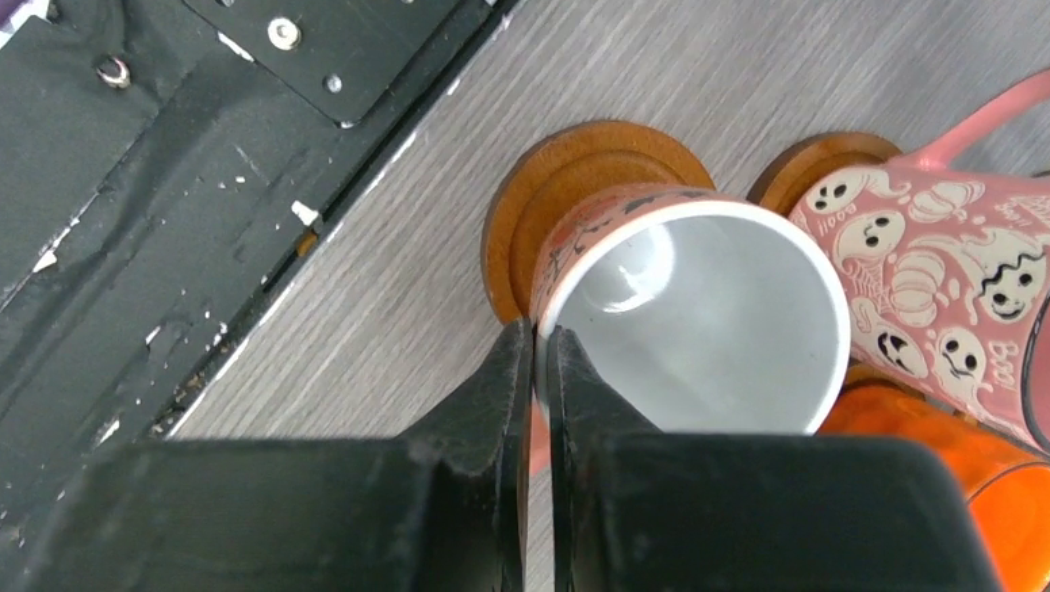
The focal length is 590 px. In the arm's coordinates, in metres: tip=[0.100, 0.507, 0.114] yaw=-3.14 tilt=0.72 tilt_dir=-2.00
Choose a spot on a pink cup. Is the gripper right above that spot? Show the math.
Pink cup: pixel (976, 256)
Where the gripper would land: (460, 257)
Error right in the picture: about 0.143 m
Error up in the picture: about 0.014 m
Picture right, in the arm's axes = (cos(yaw), sin(yaw)) = (cos(-3.14), sin(-3.14)) = (-1.000, -0.002)
Picture up, in the arm's axes = (-sin(yaw), cos(yaw)) = (0.002, -1.000)
Move = error right * picture right + error up * picture up = 0.143 * (-1.000, -0.002) + 0.014 * (0.002, -1.000) = (-0.143, -0.014) m
Target = tip + move = (0.100, 0.507) + (-0.143, -0.014) = (-0.043, 0.493) m
Length of the move = sqrt((-0.143)^2 + (-0.014)^2) = 0.144 m
Lined up (within 0.02 m)? 0.144 >= 0.02, so no
